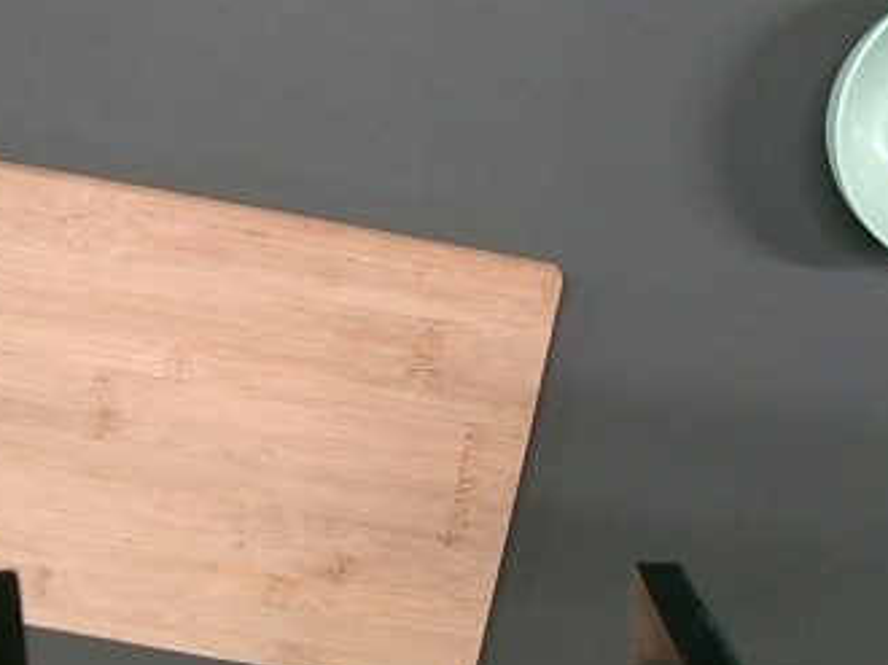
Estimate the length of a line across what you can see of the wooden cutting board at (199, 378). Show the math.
Physical size ≈ 23.8 cm
Edges: (151, 643), (231, 206)
Size in pixels = sqrt((231 - 151)^2 + (643 - 206)^2) = 444 px
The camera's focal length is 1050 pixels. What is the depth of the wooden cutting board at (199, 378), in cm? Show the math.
Distance from the camera = focal length * physical size / size in pixels = 1050 * 23.8 / 444 = 56.3 cm
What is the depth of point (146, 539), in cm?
53.9
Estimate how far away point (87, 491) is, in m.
0.534
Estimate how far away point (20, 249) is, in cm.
51.2
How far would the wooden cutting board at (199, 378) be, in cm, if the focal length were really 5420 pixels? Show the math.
Distance from the camera = focal length * physical size / size in pixels = 5420 * 23.8 / 444 = 290.5 cm
